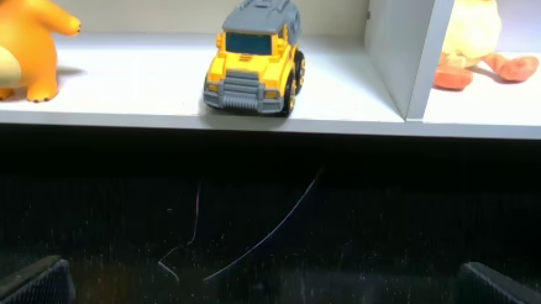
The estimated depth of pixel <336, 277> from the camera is 0.297m.
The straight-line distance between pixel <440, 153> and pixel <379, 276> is 0.207m.
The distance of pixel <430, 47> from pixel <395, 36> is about 0.066m.
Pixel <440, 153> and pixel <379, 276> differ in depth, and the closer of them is pixel <379, 276>.
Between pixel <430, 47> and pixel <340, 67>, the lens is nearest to pixel <430, 47>.
